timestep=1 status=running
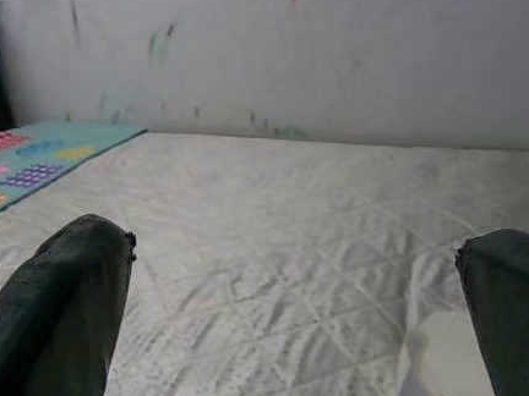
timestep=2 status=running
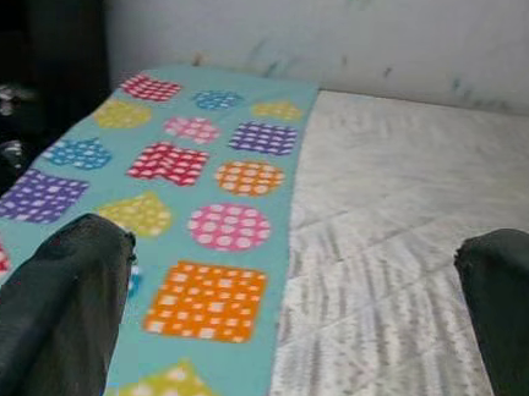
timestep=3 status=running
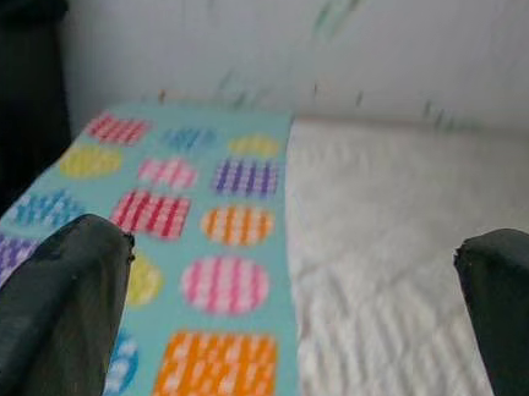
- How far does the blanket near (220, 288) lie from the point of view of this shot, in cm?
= 72.6
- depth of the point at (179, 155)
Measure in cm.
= 109.9
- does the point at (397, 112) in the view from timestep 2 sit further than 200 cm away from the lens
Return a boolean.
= False
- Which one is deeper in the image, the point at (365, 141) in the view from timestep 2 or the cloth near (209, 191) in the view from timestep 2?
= point at (365, 141) in the view from timestep 2
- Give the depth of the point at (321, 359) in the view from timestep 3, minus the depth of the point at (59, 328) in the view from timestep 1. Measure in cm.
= 55.6
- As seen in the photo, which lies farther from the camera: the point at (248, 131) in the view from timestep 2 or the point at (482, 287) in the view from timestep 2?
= point at (248, 131) in the view from timestep 2
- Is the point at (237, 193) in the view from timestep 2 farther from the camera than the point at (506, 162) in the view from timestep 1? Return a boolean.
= False
